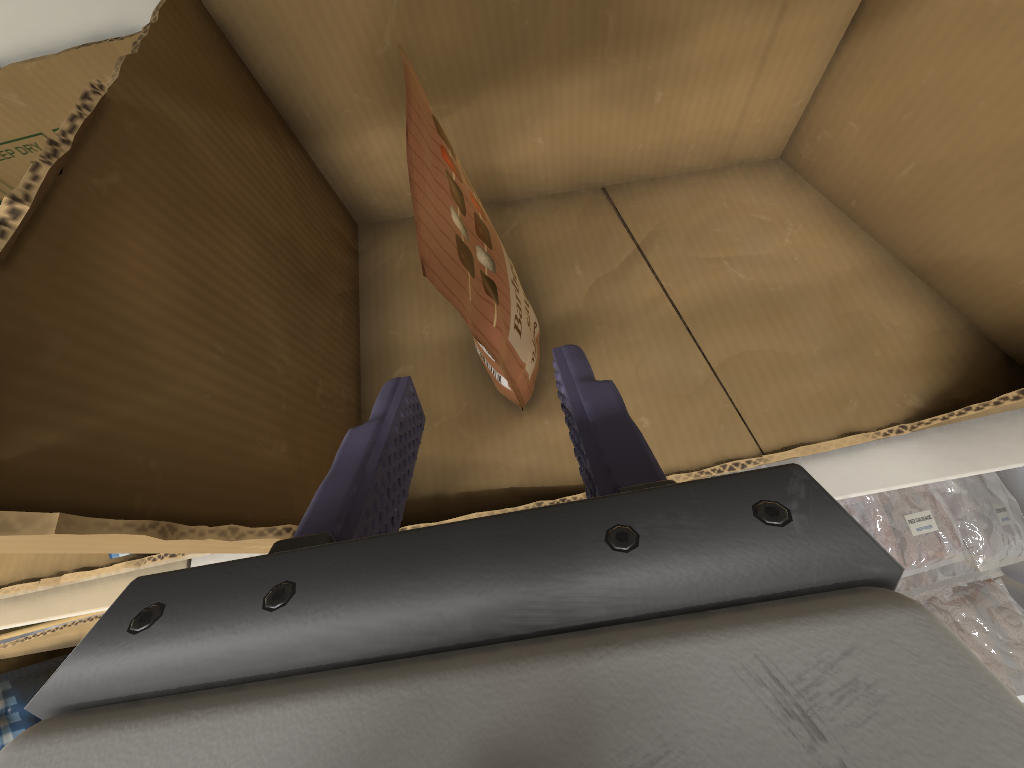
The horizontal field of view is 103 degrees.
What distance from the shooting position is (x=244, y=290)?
0.713 ft

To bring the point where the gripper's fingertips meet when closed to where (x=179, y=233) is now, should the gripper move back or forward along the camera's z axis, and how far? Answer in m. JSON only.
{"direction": "forward", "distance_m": 0.032}

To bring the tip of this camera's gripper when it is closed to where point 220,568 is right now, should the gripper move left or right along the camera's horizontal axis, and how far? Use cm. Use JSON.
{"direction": "left", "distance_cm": 3.8}

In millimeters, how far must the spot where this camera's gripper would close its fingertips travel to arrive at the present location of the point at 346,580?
98

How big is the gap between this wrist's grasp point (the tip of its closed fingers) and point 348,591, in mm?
100

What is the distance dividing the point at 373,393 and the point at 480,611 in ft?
0.94

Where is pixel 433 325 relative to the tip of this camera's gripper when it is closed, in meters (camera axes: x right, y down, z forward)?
(-0.055, -0.048, 0.183)

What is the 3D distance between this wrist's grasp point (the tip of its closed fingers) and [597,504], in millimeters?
94

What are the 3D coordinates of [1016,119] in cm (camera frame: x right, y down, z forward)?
(27.0, -14.2, 21.9)

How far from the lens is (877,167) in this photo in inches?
11.41

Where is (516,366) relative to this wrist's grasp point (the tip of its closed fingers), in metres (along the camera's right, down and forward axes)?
(0.012, -0.011, 0.093)

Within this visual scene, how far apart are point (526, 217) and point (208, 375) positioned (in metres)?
0.28

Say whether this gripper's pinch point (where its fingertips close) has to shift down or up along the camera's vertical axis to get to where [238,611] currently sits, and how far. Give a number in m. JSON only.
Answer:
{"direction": "down", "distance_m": 0.032}

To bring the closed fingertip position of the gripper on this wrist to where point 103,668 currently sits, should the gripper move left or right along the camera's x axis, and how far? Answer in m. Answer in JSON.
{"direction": "left", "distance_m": 0.045}

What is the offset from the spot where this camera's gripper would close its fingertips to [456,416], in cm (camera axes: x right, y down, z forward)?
(-3.1, 2.4, 14.9)

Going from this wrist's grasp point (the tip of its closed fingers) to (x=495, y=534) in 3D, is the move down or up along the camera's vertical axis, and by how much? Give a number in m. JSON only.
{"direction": "down", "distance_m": 0.023}

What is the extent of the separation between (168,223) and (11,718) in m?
0.56

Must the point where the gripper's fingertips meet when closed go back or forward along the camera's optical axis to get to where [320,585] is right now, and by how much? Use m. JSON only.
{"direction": "back", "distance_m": 0.092}

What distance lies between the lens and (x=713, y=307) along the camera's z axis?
30.9 cm

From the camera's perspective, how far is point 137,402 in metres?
0.15
